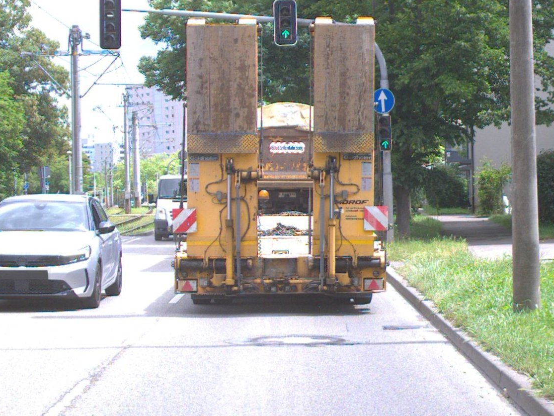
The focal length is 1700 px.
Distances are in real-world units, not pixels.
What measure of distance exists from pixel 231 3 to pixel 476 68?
34.3 feet

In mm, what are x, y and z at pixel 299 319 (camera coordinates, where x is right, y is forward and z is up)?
(257, 19642, -1277)

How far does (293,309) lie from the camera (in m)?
21.4

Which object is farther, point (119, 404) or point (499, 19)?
point (499, 19)

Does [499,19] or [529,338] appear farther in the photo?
[499,19]

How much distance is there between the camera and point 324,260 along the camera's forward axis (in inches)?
781

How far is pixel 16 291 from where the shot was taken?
70.2ft

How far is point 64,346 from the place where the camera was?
1637cm

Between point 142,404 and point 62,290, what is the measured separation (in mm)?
9531

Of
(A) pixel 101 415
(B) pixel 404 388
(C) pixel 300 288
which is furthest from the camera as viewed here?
(C) pixel 300 288

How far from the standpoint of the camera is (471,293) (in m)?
19.7

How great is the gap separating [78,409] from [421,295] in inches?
481

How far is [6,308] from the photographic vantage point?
21581mm

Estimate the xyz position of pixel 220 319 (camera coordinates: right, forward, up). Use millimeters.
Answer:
(-654, 19836, -1284)

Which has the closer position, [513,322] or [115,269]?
[513,322]

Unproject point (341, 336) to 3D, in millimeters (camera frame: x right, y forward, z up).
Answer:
(654, 17398, -1305)

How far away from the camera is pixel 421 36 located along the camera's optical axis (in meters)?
40.9

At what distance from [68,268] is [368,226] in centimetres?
398

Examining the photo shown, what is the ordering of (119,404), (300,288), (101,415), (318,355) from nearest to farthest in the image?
(101,415) → (119,404) → (318,355) → (300,288)

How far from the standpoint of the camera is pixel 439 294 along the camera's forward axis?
2165 cm

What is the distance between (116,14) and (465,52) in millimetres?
8204

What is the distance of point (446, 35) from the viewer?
134 feet

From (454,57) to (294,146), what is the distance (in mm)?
9982
